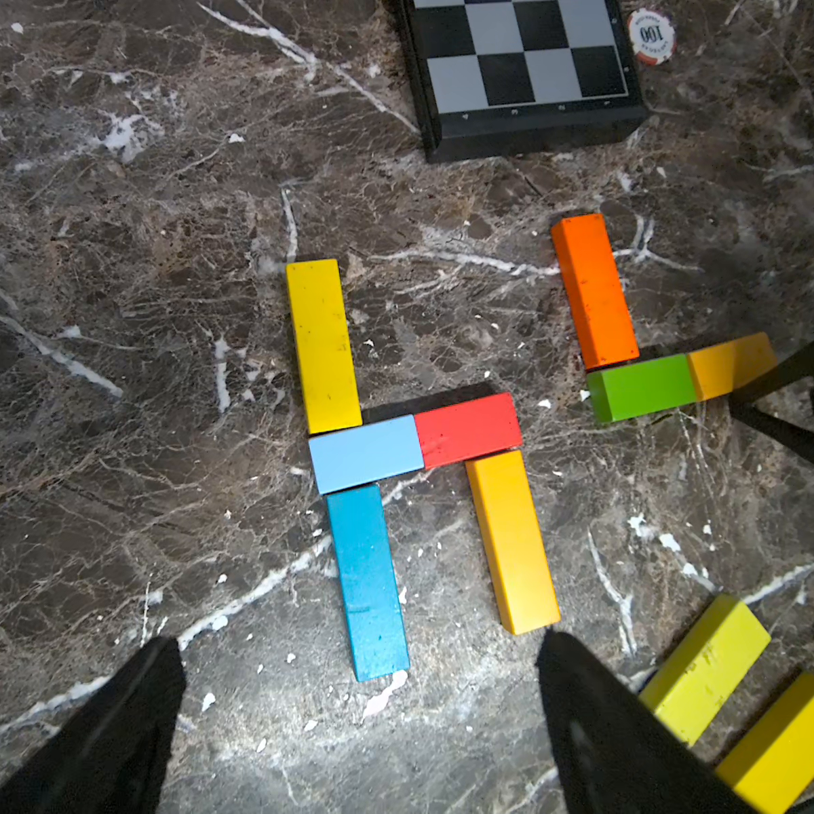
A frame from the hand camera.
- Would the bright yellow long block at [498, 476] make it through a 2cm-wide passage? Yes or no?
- no
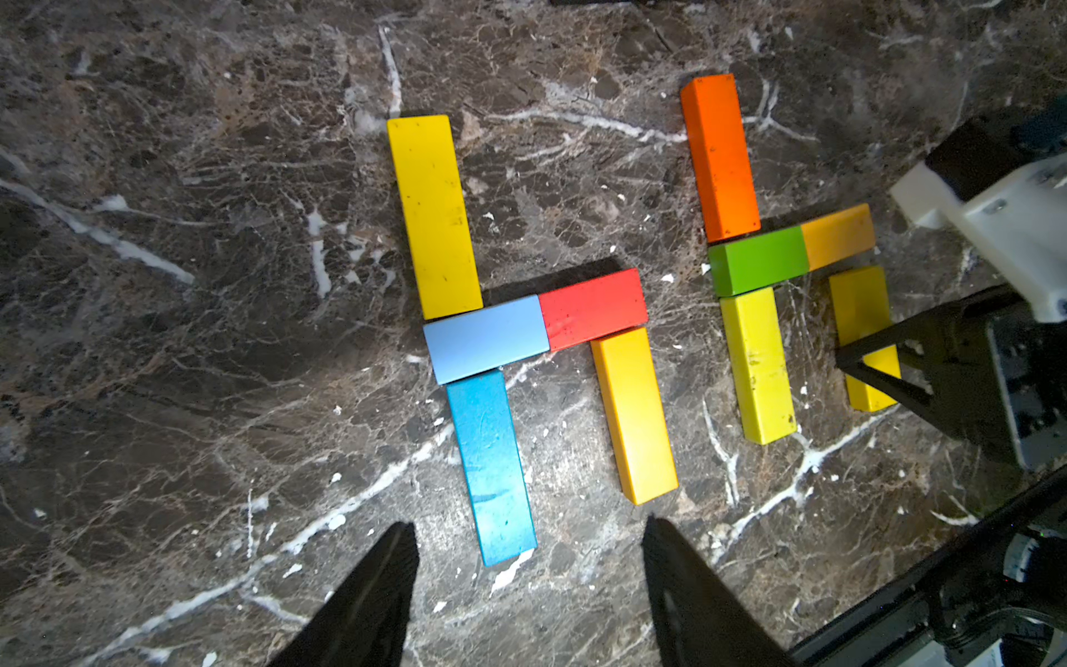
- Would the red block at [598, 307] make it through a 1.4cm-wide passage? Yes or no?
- no
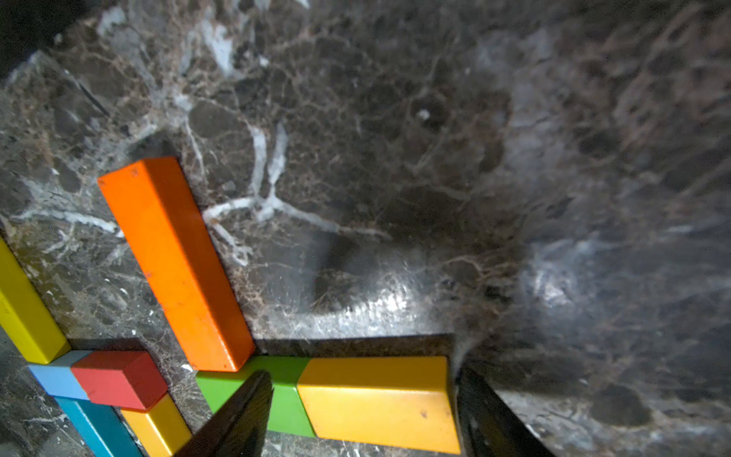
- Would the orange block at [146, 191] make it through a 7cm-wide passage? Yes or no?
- yes
